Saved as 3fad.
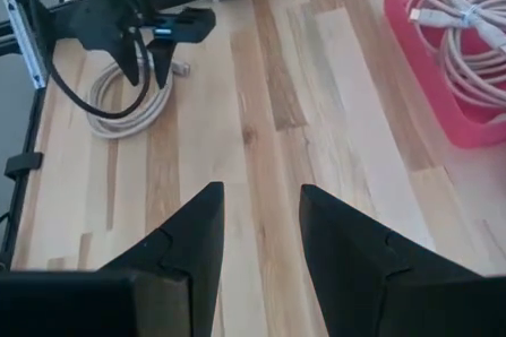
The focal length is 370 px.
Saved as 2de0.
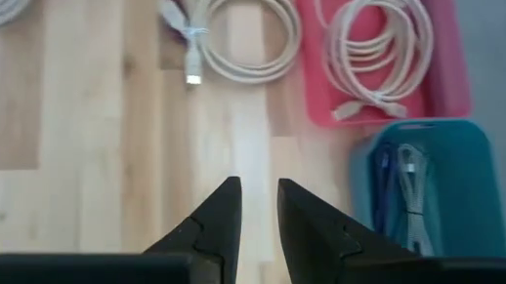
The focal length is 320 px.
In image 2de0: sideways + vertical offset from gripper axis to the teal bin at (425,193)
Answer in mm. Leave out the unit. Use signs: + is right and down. [+241, +156]
